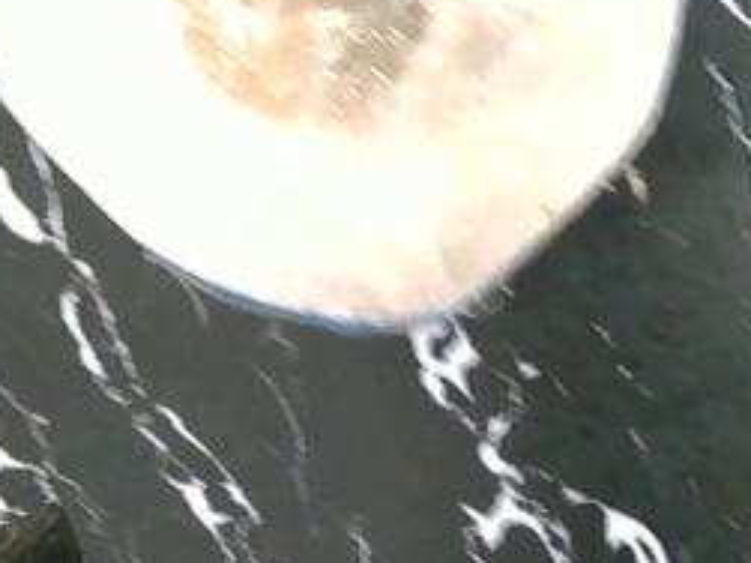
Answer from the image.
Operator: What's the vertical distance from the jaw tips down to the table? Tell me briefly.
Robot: The fingertips are 6.1 inches off the table.
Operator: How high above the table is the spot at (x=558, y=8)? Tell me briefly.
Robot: Measured up from the table, the spot at (x=558, y=8) is at 4.5 inches.
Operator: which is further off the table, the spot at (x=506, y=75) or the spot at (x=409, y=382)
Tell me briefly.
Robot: The one that's higher is the spot at (x=506, y=75).
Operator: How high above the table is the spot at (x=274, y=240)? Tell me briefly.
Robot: Measured up from the table, the spot at (x=274, y=240) is at 4.4 inches.
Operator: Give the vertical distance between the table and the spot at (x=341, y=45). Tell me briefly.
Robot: Measured up from the table, the spot at (x=341, y=45) is at 4.4 inches.
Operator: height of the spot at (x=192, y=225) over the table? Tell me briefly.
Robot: The spot at (x=192, y=225) is 4.3 inches above the table.
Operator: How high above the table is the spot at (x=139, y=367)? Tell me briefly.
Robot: The spot at (x=139, y=367) is 0.0 inches above the table.
